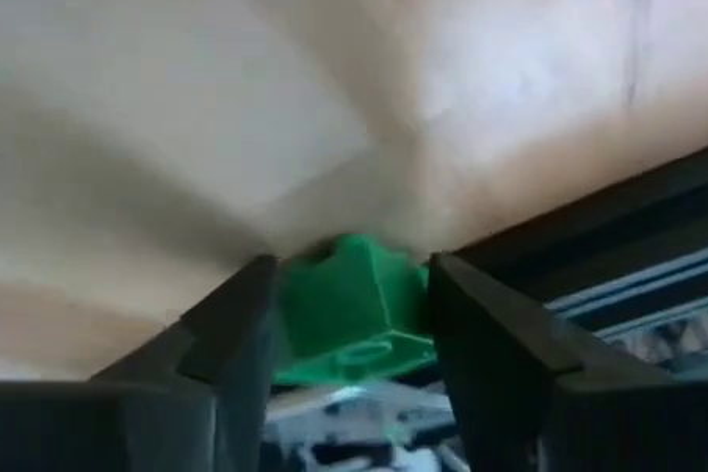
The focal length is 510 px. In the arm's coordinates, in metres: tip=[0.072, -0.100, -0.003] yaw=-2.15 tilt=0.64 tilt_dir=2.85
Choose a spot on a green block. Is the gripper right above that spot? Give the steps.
Green block: pixel (350, 311)
Going straight down, the gripper lands at: (346, 279)
Offset right in the image ≈ -0.002 m
Offset up in the image ≈ 0.006 m (as if seen from straight overhead; perspective puts the point's pixel below the landing spot)
Image right, in the arm's axes = (cos(yaw), sin(yaw)) = (cos(-2.15), sin(-2.15)) = (-0.547, -0.837)
Image up, in the arm's axes = (-sin(yaw), cos(yaw)) = (0.837, -0.547)
Move = offset right × image right + offset up × image up = -0.002 × (-0.547, -0.837) + 0.006 × (0.837, -0.547) = (0.006, -0.002) m
Goal = tip + move = (0.072, -0.100) + (0.006, -0.002) = (0.078, -0.102) m
Length of the move = √(0.006² + (-0.002)²) = 0.006 m
Lined up (within 0.02 m)? 0.006 < 0.02, so yes
